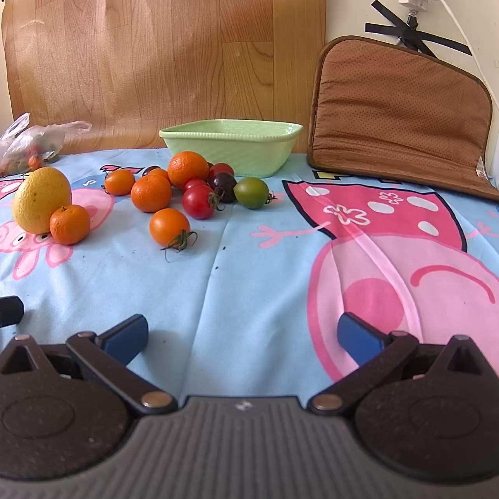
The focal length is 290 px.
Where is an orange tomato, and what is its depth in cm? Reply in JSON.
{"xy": [169, 227], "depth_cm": 19.7}
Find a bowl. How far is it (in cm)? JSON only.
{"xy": [233, 145], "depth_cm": 30.6}
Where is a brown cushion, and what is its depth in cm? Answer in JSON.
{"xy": [400, 112], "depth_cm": 40.7}
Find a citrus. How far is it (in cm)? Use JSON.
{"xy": [42, 199], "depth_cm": 19.9}
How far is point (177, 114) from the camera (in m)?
0.494
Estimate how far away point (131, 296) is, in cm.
16.5
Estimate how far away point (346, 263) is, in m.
0.188
